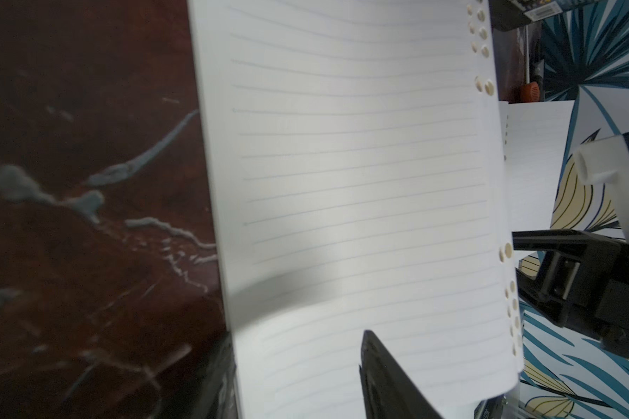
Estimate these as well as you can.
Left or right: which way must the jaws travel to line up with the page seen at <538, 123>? right
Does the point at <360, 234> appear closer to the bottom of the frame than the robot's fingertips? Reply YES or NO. NO
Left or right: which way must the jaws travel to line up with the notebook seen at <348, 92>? right
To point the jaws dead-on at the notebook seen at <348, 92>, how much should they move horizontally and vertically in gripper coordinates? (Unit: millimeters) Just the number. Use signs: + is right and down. [24, -83]
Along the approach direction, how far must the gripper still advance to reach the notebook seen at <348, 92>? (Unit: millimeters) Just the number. 59
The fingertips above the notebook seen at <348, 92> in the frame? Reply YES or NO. NO
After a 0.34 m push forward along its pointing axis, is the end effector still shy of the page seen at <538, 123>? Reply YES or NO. NO
